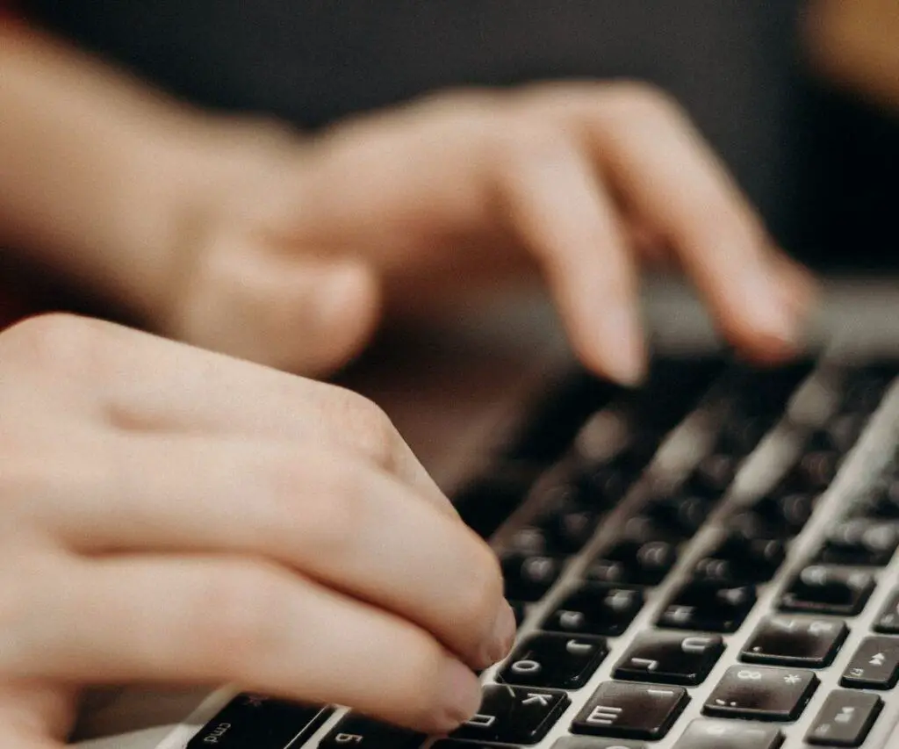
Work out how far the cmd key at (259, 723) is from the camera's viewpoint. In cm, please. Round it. 23
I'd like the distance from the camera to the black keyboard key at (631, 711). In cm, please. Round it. 23
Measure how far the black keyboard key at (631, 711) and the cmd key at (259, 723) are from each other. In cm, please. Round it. 5
